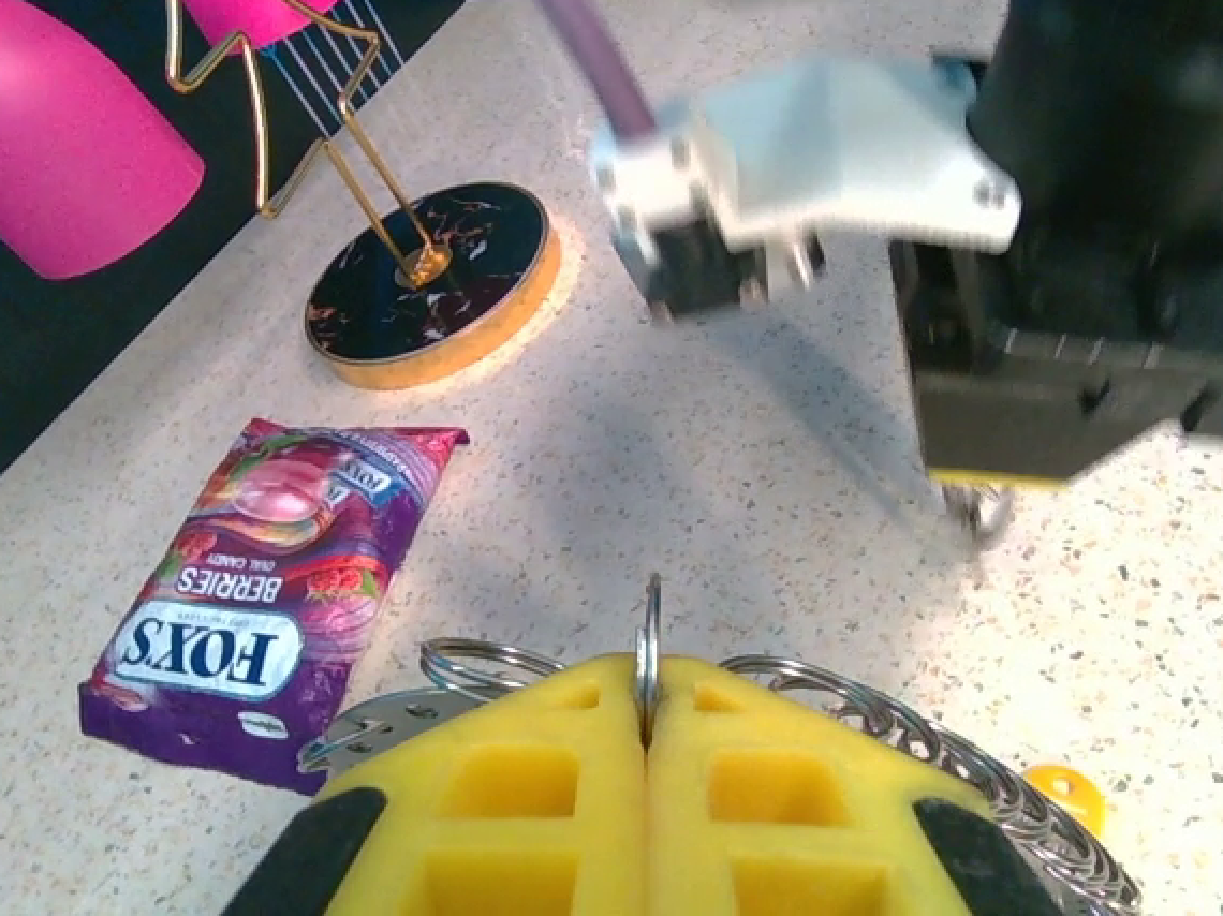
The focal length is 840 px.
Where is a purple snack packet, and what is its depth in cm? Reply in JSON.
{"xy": [275, 582], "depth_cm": 34.6}
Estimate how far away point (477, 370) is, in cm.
44.0
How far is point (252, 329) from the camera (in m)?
0.54
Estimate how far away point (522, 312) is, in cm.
44.8
